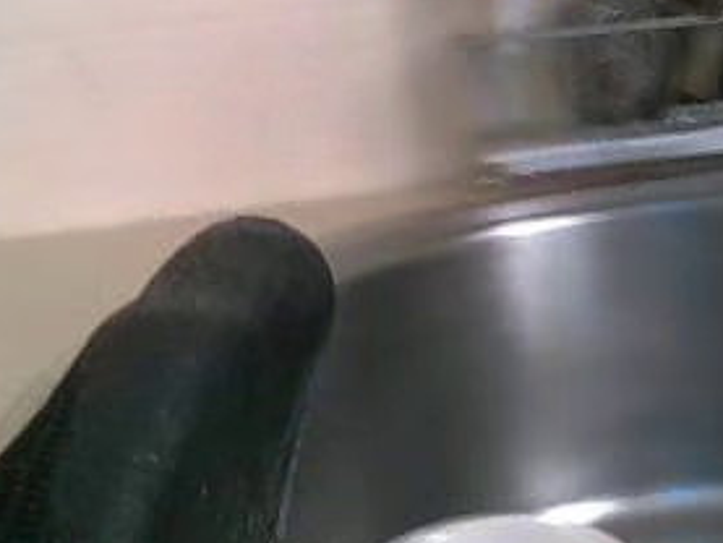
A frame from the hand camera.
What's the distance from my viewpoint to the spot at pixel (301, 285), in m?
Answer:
around 0.097 metres
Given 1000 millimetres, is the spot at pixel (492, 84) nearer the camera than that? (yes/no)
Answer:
yes
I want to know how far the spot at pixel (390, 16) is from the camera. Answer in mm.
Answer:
around 592 millimetres
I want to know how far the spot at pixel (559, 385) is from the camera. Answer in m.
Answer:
around 0.512 metres
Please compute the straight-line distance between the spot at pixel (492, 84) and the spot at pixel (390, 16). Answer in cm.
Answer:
around 7.6 centimetres
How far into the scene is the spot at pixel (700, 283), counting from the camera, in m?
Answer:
around 0.510 metres
